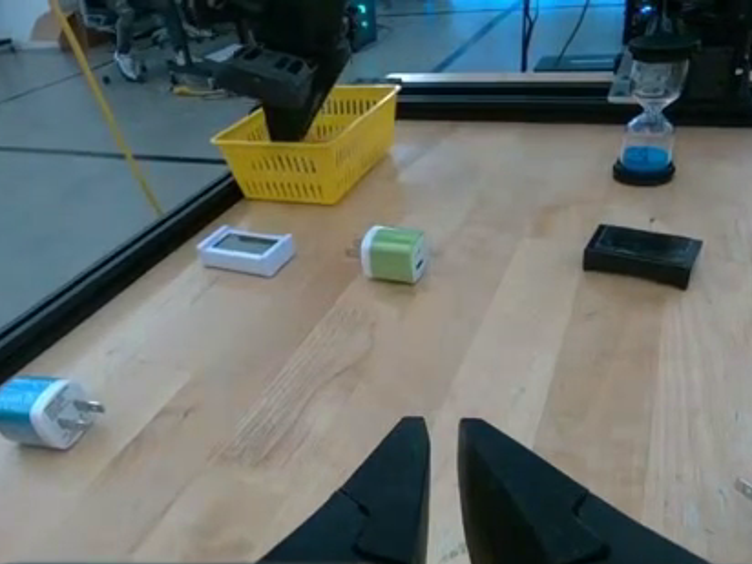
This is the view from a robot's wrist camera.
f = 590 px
(1) Which direction, left or right, do you sweep the blue plug adapter to get it farther from the gripper, as the camera sees it?
Solution: left
(2) If the arm drove the camera straight at either of the hourglass or the blue plug adapter at the same speed, which would leave more time to stop before impact?
Solution: the hourglass
(3) If a robot mixed up left and right and fetched what it thought was the left one of the black block near (641, 254) and the blue plug adapter in this image, which would it bring, the blue plug adapter or the black block near (641, 254)?
Solution: the black block
(4) Seen from the wrist camera, if the arm fetches the hourglass and brings it back to the gripper's starting point, is the trip out a move to the left?
Solution: no
(5) Adding atmospheric haze in post, where far objects fade toward gray, which of the hourglass or the blue plug adapter would keep more of its original color?
Solution: the blue plug adapter
(6) Suppose the image is cut down the middle and the two halves trade places. Would the hourglass then sit in the left-hand half?
Solution: yes
